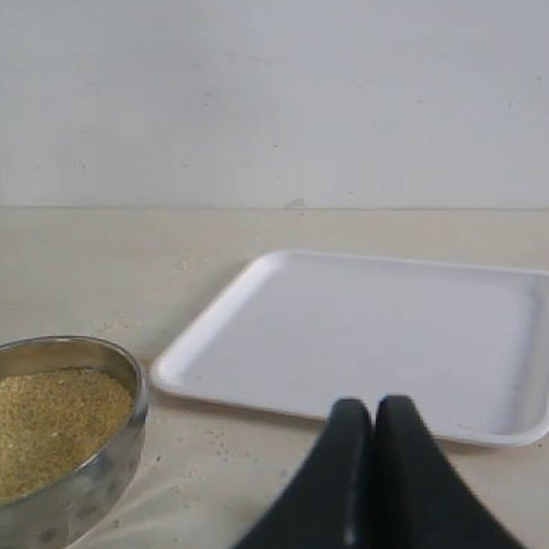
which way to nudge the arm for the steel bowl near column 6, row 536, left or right left
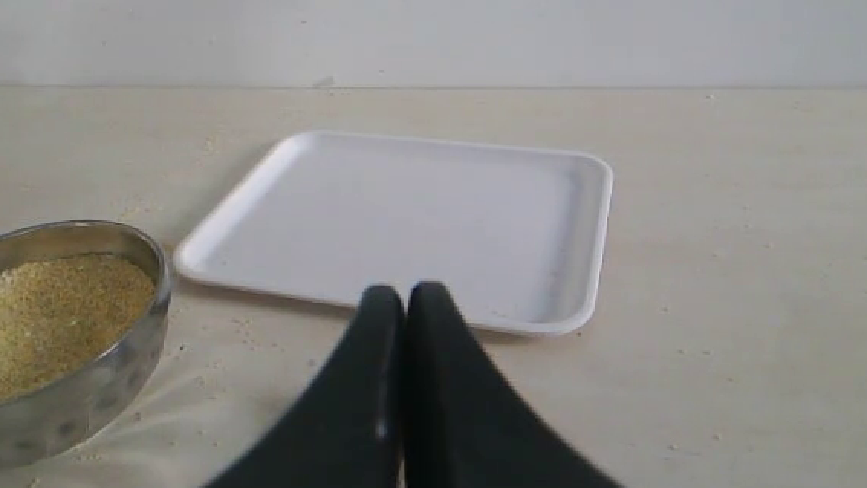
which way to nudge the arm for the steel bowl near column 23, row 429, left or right left
